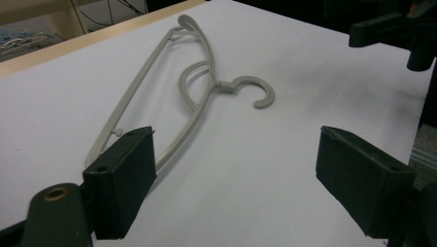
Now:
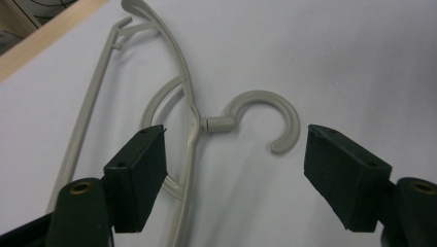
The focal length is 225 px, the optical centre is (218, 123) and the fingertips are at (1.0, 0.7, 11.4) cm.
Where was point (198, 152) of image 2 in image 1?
[210, 99]
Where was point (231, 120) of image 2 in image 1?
[234, 85]
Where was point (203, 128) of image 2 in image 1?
[217, 85]
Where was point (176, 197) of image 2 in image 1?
[193, 109]
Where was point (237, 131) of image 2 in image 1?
[236, 94]
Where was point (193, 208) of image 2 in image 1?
[200, 122]
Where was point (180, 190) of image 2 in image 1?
[196, 106]
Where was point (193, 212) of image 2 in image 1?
[200, 122]
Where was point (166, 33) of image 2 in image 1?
[204, 39]
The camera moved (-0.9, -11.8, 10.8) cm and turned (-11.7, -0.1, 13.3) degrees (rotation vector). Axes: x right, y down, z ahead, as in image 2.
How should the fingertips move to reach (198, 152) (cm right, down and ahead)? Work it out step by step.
In image 1: (210, 99)
Lens distortion: small
Without the rotation = (210, 99) rotated by (11.7, 0.1, -13.3) degrees = (199, 54)
Shift in y = 54 - 152 = -98 px
Pixels from centre = 54 - 123 = -69 px
Depth = (focal length × move down - pixels from centre × move ahead) / shift = (225 × (-11.8) - (-69) × 10.8) / (-98) = (-2655 - (-745.2)) / (-98) = -1909.8 / (-98) = 19.5 cm
Right of the camera = (x - centre x) × depth / focal length = (198 - 218) × 19.5 / 225 = -1.7 cm
Down from the camera = (y - centre y) × depth / focal length = (152 - 123) × 19.5 / 225 = 2.5 cm
Offset = (right, down, depth) - fingertips = (-1.7, 2.5, 19.5) - (1.0, 0.7, 11.4) = (-2.7, 1.8, 8.1) cm
If I closed now, would that point be between the fingertips? no
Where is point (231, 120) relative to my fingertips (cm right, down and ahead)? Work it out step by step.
In image 1: (234, 85)
Lens distortion: small
Without the rotation = (234, 85) rotated by (11.7, 0.1, -13.3) degrees = (220, 33)
Shift in y = 33 - 120 = -87 px
Pixels from centre = 33 - 123 = -90 px
Depth = (focal length × move down - pixels from centre × move ahead) / shift = (225 × (-11.8) - (-90) × 10.8) / (-87) = (-2655 - (-972)) / (-87) = -1683 / (-87) = 19.3 cm
Right of the camera = (x - centre x) × depth / focal length = (231 - 218) × 19.3 / 225 = 1.1 cm
Down from the camera = (y - centre y) × depth / focal length = (120 - 123) × 19.3 / 225 = -0.3 cm
Offset = (right, down, depth) - fingertips = (1.1, -0.3, 19.3) - (1.0, 0.7, 11.4) = (0.1, -1.0, 7.9) cm
If I closed now, would that point be between the fingertips? no
